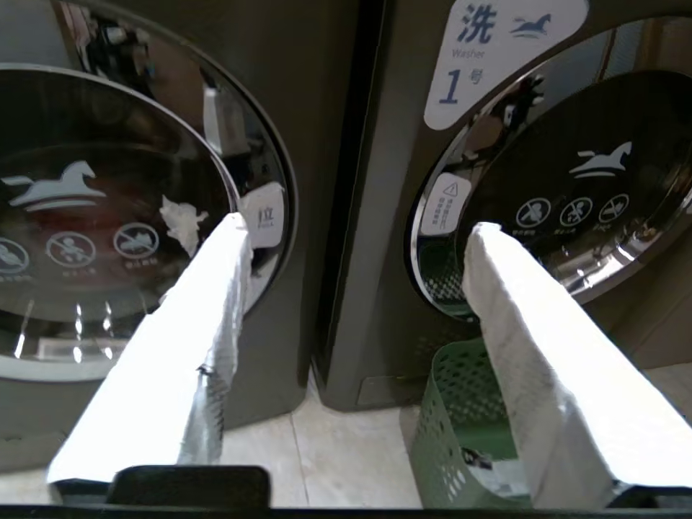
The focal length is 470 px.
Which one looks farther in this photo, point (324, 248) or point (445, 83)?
point (324, 248)

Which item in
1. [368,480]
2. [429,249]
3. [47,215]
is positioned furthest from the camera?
[368,480]

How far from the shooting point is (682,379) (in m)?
1.243

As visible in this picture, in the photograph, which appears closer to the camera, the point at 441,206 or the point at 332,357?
the point at 441,206

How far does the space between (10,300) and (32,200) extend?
7.00 inches

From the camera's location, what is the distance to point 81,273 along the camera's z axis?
1.874 ft

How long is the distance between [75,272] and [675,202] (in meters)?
0.904

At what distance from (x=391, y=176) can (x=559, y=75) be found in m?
0.216

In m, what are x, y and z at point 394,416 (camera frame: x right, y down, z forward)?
(0.107, 0.350, 1.048)

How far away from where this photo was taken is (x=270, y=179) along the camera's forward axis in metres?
0.561

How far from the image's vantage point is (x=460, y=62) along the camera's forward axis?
50.0cm

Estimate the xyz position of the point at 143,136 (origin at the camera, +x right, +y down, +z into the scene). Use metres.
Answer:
(-0.209, -0.127, 0.475)

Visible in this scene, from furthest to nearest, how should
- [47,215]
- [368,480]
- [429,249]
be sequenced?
1. [368,480]
2. [429,249]
3. [47,215]

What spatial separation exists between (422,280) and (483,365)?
25.9cm

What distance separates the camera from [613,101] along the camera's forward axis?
60.3 cm

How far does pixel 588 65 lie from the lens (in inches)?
21.45

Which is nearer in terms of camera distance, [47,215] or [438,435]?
[47,215]

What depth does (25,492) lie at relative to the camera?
32.40 inches

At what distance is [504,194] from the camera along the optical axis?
667 mm

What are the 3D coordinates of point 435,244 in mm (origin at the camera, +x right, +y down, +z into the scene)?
(128, -21, 692)

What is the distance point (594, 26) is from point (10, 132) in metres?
0.597

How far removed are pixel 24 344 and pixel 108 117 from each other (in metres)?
0.378

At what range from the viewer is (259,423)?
0.990 metres
